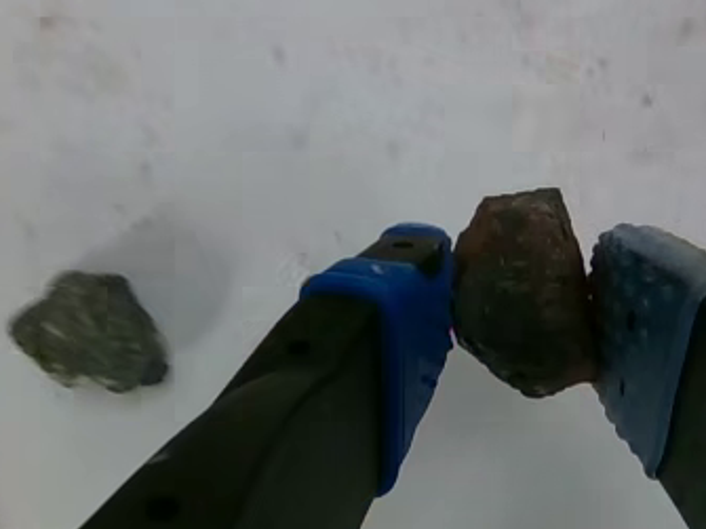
**Question:** How far away does the grey mineral sit from the point where this was shot in cm? If it isn't there, say 'can't see it'.
**Answer:** 14.8 cm

**Question:** Depth of point (572,308) from the viewer in cm?
**Answer:** 13.6 cm

**Question:** How far is point (456,369) from where the picture was taken in cm?
**Answer:** 16.2 cm

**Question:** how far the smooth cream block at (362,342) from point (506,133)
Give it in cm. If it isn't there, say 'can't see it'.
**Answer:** can't see it

